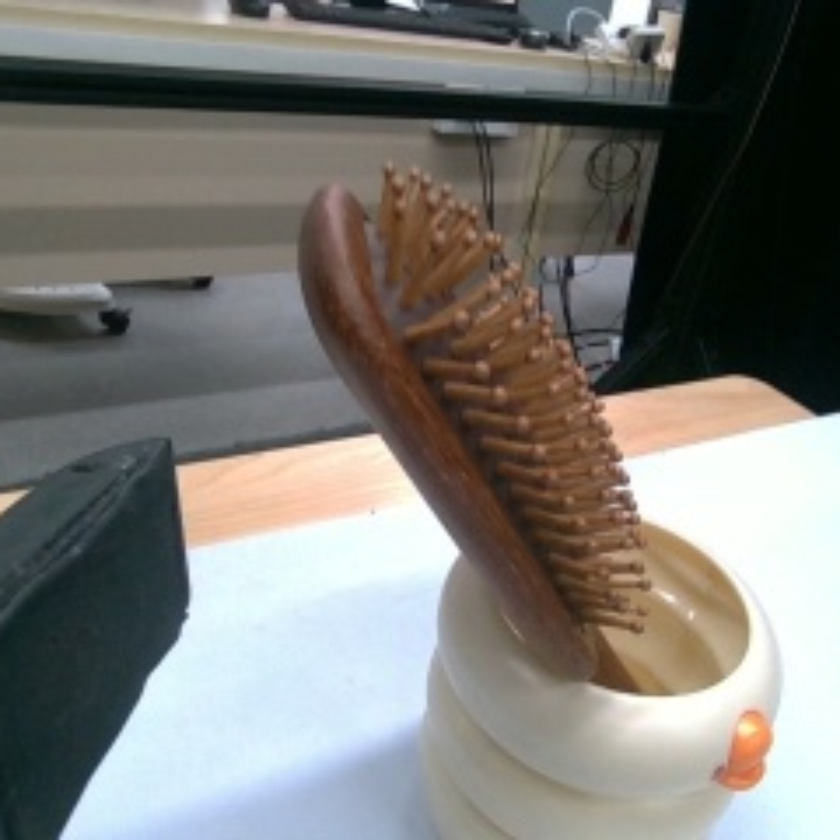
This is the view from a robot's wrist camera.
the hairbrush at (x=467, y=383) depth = 5in
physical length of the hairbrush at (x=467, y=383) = 5in
